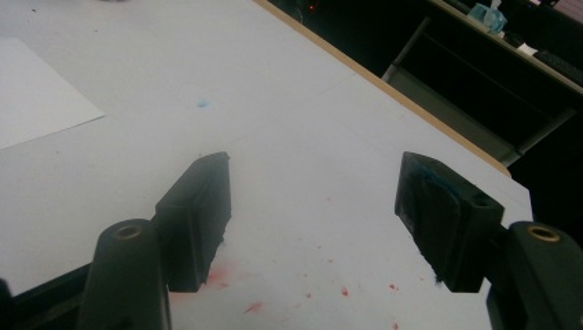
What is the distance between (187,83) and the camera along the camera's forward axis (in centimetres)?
26.4

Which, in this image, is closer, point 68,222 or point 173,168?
point 68,222

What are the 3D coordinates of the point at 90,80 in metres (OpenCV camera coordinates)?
(-0.148, -0.062, 0.218)

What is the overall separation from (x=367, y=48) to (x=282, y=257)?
5.981ft

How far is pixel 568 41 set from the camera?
1.386 m

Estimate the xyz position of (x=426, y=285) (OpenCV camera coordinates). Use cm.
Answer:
(9.8, 8.7, 21.4)

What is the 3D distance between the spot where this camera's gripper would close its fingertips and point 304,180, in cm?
12.5

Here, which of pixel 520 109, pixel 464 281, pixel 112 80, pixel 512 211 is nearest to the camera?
pixel 464 281

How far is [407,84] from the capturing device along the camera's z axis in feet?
5.423

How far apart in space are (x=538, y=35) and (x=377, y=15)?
77.3 centimetres

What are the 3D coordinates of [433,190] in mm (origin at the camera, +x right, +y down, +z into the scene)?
(39, 7, 82)

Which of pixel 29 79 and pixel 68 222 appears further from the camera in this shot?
pixel 29 79

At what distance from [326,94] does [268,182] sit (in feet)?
0.581

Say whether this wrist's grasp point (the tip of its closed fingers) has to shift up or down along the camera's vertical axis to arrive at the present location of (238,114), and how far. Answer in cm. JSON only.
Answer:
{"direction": "up", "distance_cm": 5.0}

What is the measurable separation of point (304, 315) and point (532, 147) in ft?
6.456

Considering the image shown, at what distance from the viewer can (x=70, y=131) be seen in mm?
182

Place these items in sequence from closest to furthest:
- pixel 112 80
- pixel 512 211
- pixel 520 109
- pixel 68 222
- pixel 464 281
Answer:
pixel 464 281
pixel 68 222
pixel 112 80
pixel 512 211
pixel 520 109

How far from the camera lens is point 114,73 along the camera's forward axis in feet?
0.765

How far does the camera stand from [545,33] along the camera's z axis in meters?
1.400

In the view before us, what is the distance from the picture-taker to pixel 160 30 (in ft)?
0.999

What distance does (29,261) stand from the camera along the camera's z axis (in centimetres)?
12.9

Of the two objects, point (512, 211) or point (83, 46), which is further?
point (512, 211)

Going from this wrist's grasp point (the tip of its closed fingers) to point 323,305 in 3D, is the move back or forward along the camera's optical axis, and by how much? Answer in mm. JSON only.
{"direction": "forward", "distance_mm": 59}

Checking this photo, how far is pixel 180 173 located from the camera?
7.62 inches

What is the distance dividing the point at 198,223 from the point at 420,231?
6.3cm

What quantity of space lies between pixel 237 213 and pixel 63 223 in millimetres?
89

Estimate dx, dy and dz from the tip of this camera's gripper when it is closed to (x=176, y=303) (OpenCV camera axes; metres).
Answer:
(-0.063, 0.059, 0.029)
